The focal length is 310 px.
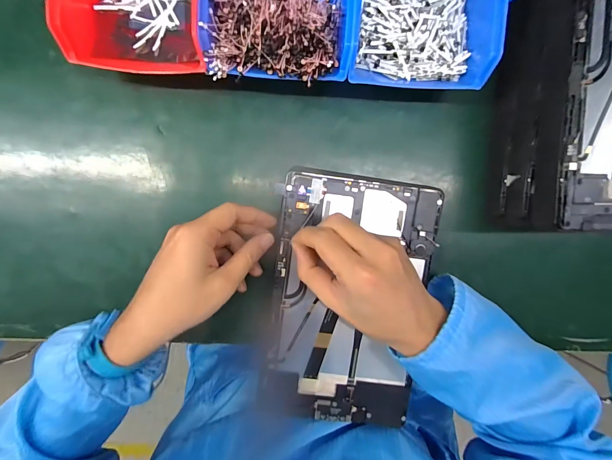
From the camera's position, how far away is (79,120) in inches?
12.13

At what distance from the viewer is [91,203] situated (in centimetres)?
31.8

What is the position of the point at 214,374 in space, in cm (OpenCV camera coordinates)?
(-12.2, 19.2, 41.6)

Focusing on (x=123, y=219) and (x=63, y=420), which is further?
(x=123, y=219)

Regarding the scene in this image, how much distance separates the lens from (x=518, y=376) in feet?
0.90

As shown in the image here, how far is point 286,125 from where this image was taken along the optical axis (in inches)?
12.46

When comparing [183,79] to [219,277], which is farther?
[183,79]

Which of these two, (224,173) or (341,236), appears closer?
(341,236)

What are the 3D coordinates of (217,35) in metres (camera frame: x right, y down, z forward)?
(-0.073, -0.161, 0.259)

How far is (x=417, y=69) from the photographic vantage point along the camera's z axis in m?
0.29

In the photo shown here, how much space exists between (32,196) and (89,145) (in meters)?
0.08

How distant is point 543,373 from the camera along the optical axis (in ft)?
0.93

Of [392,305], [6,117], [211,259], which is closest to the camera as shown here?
[392,305]

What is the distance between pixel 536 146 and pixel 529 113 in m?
0.03

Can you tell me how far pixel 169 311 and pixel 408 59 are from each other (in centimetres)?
30.2

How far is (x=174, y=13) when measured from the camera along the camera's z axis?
291mm

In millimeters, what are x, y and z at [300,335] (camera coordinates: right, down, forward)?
(-5, 105, 313)

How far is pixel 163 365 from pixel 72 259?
14.5 cm

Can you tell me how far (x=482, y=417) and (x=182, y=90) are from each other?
16.24 inches

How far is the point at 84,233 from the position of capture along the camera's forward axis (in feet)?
1.05

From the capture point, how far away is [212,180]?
0.32m

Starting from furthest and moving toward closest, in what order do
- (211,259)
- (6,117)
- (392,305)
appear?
(6,117) → (211,259) → (392,305)

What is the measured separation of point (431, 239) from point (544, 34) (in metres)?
0.19
